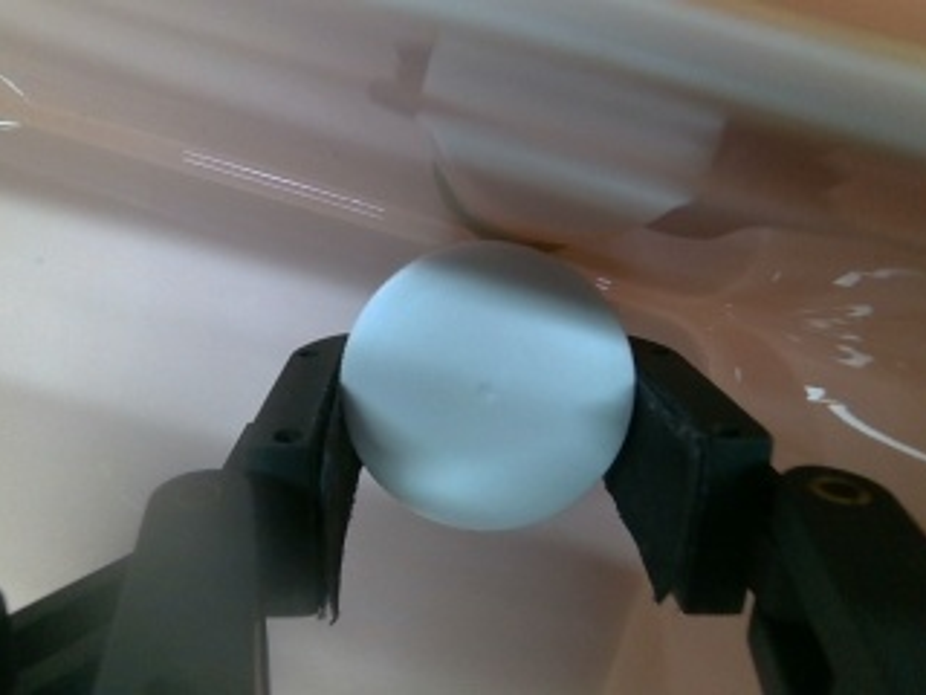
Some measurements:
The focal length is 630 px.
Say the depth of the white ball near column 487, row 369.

~8.3 cm

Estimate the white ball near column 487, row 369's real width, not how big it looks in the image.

~3.8 cm

